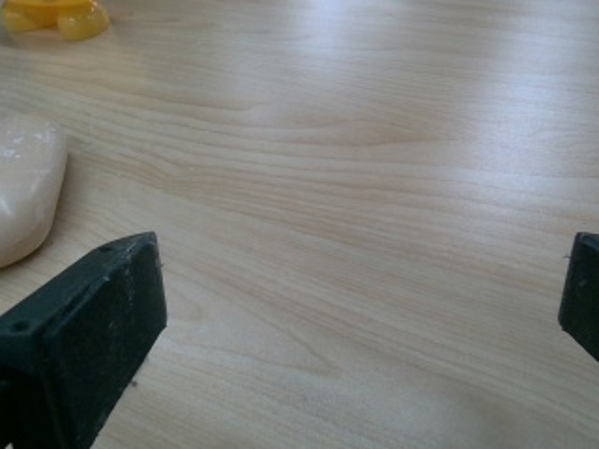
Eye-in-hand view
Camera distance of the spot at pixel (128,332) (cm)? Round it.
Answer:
8 centimeters
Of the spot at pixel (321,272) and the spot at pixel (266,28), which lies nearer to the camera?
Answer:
the spot at pixel (321,272)
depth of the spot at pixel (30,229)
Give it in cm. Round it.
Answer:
16 centimeters
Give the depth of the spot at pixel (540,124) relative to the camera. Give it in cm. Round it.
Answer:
20 centimeters
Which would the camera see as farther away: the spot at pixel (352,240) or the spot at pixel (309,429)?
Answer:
the spot at pixel (352,240)
